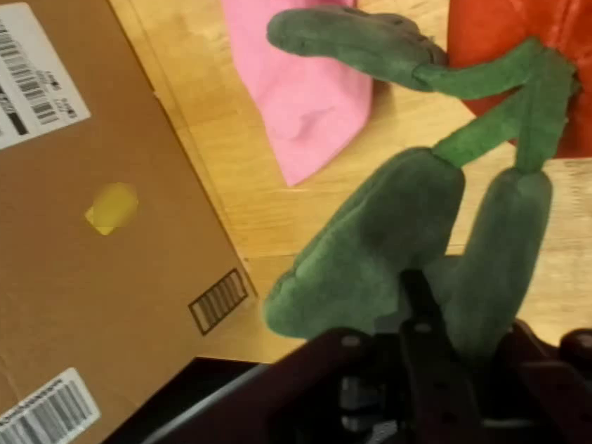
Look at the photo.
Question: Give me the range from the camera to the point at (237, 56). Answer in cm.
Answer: 41.7 centimeters

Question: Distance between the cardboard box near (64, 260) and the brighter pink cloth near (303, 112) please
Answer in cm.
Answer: 22.9 centimeters

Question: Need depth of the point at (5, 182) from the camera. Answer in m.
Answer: 0.412 meters

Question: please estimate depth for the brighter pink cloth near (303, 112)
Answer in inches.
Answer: 15.3 inches

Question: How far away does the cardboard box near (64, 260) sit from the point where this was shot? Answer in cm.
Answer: 43.7 centimeters

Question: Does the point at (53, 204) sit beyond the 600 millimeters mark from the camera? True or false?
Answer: False

